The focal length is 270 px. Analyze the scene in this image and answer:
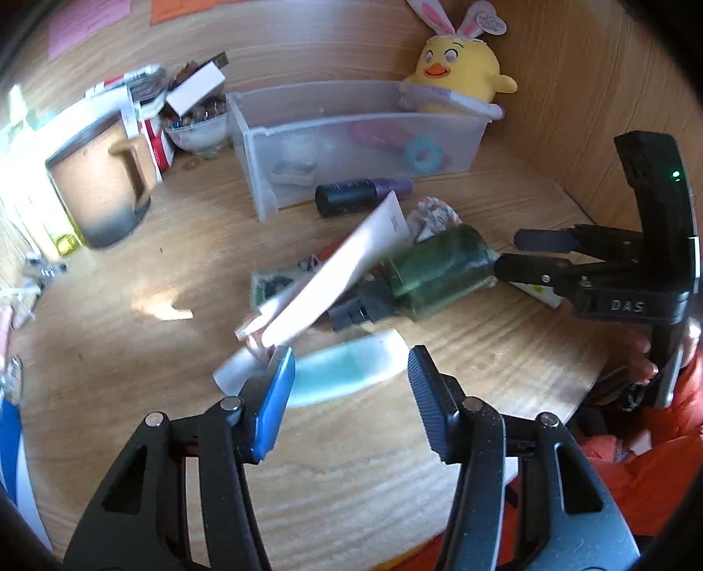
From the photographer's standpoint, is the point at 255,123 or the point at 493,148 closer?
the point at 255,123

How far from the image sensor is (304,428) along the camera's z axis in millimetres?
118

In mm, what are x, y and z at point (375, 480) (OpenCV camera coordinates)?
(12, 93, 103)

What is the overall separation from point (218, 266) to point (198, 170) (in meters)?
0.170

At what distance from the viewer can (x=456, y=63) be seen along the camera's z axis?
271 mm

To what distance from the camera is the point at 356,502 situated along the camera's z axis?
9.5 cm

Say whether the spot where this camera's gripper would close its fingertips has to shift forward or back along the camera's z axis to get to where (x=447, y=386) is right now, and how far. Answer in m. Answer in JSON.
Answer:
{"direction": "back", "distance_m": 0.047}

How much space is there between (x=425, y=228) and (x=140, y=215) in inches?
10.17

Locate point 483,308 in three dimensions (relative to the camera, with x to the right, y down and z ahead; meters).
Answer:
(0.090, 0.016, 0.168)

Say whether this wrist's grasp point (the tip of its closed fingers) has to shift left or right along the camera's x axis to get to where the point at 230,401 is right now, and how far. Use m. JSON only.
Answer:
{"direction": "left", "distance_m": 0.037}

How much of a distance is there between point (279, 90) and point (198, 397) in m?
0.314

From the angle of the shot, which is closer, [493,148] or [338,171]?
[338,171]

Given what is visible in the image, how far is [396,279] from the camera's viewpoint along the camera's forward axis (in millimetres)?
134

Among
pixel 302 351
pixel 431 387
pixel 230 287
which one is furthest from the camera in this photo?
pixel 230 287

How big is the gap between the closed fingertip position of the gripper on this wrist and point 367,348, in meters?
0.009

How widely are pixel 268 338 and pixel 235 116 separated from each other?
0.563 feet

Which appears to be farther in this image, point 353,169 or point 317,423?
point 353,169

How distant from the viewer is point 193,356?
13.5 cm

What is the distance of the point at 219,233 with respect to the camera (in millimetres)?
197

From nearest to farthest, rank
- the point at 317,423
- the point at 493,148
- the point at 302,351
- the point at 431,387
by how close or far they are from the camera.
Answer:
the point at 431,387
the point at 317,423
the point at 302,351
the point at 493,148

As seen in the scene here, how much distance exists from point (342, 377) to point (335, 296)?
4.0 cm

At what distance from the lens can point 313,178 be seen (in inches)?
8.06

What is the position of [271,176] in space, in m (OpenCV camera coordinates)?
(-0.059, -0.080, 0.183)

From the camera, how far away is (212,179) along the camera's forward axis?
0.246 m

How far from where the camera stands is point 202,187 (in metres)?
0.237

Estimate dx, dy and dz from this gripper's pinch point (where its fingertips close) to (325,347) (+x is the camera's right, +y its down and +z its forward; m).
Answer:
(-0.014, 0.000, 0.015)

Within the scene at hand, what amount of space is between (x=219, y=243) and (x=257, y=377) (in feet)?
0.450
